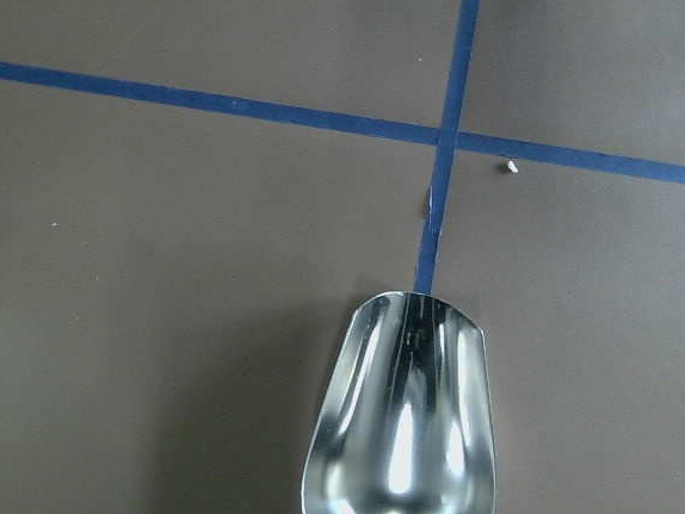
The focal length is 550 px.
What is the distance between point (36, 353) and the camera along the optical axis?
1.056 feet

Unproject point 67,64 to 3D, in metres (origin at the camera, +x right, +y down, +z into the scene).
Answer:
(-0.158, -0.111, 0.317)

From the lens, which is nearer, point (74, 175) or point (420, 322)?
point (420, 322)

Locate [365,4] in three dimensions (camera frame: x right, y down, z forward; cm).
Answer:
(1.3, -14.3, 31.0)

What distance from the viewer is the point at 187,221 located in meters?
0.317

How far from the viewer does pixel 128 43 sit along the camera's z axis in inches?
12.43

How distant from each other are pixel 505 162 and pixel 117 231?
224 millimetres

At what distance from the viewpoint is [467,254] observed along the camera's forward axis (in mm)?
311

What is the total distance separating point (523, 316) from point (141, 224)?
0.224 m

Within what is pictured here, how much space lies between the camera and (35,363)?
32.2 centimetres

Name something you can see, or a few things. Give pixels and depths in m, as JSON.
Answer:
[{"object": "metal scoop", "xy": [399, 443], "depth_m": 0.285}]

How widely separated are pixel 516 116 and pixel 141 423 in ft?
0.907

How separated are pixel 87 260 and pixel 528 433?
270mm

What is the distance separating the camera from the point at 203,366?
318 mm

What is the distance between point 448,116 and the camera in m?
0.309

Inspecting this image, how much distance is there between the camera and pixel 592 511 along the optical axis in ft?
1.021

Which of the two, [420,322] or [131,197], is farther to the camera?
[131,197]
